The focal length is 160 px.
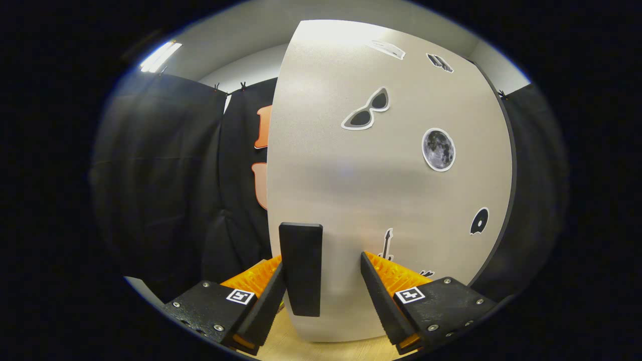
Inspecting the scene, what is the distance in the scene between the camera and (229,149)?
95.2 cm

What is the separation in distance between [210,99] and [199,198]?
820mm

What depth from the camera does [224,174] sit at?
0.97m

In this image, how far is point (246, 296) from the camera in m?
0.06

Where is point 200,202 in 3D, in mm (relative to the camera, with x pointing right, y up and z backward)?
(-813, -113, -846)

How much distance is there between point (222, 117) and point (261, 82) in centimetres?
41.1

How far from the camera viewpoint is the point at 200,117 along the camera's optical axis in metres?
0.77

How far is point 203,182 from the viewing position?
2.839 ft

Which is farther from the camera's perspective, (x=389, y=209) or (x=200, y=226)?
(x=200, y=226)

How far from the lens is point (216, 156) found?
0.94 meters

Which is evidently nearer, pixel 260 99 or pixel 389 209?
pixel 389 209

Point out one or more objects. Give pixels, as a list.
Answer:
- matte door [391, 200]
- flat rectangular handle [301, 268]

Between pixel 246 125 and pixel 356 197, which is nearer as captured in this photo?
pixel 356 197

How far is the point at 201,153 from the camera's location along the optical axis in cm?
83.4

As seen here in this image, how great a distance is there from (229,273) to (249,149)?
0.96 meters

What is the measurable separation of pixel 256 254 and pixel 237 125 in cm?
99.7

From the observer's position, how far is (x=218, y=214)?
3.085ft

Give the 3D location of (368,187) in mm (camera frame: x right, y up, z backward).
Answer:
(37, 0, -135)
